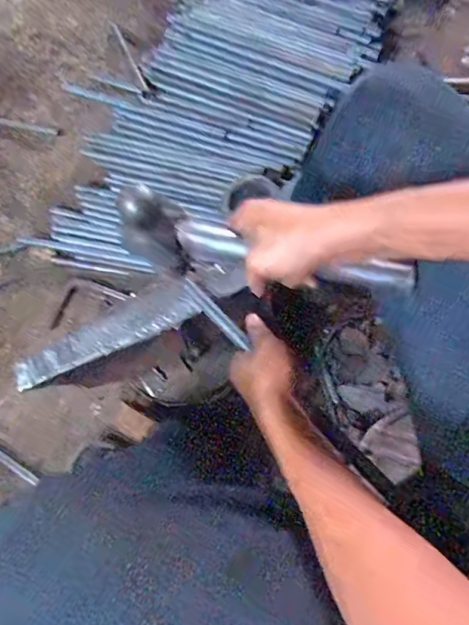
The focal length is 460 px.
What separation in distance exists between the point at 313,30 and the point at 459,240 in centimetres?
77.3

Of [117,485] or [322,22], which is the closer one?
[117,485]

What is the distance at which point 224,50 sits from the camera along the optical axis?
35.25 inches

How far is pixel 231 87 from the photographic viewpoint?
887 mm

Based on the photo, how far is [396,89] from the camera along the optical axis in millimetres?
864

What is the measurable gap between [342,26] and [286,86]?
7.94 inches

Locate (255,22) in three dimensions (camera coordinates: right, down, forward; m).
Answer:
(0.041, -0.575, 0.911)

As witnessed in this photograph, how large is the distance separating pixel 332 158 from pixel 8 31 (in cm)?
81.1

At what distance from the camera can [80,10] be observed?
1.079 m

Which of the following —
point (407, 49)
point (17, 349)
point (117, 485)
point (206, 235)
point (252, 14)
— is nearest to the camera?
point (206, 235)

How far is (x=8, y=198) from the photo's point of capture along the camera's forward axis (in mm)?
936

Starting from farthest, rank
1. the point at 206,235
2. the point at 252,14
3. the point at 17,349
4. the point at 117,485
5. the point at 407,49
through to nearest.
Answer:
1. the point at 407,49
2. the point at 252,14
3. the point at 17,349
4. the point at 117,485
5. the point at 206,235

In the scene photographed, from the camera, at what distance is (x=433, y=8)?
41.03 inches

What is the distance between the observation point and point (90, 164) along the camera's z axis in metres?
0.933

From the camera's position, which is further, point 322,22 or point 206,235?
point 322,22

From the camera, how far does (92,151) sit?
922 millimetres

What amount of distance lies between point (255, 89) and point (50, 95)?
1.532 feet

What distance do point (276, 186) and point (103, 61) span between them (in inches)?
20.67

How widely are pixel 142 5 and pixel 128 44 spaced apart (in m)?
0.165

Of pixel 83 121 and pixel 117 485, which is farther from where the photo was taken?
pixel 83 121

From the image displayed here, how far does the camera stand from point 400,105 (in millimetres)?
858

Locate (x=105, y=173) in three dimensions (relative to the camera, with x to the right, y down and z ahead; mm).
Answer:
(-259, -279, 920)

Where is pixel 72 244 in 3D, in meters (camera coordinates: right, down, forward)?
(-0.313, -0.131, 0.888)
